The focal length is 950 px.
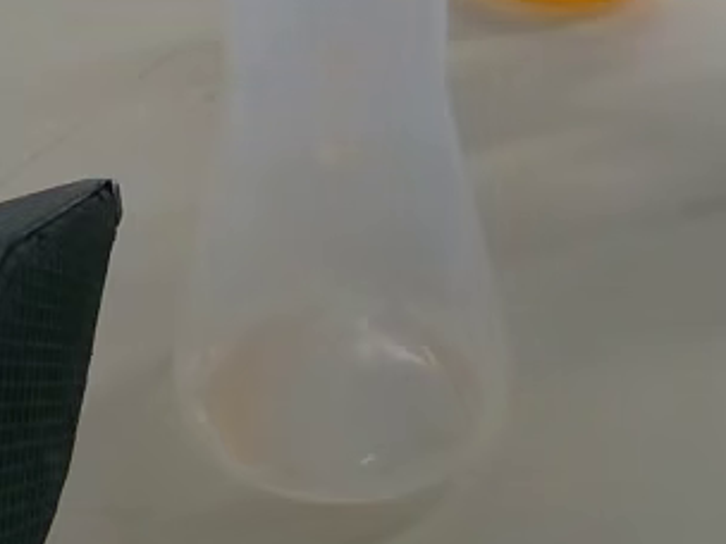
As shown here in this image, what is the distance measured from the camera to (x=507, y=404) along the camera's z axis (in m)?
0.248

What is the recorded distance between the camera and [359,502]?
0.741 ft

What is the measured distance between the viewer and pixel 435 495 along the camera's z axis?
0.228 metres

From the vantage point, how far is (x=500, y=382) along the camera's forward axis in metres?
0.253

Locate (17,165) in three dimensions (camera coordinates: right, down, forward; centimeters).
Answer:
(-13.1, -4.0, 35.5)

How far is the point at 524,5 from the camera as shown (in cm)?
45.1

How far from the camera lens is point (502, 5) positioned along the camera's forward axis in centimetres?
45.2

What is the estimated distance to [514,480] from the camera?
0.761ft

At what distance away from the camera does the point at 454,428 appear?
0.241 metres

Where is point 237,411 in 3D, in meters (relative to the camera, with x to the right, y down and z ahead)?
(-0.032, 0.035, 0.244)

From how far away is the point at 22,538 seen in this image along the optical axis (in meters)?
0.077
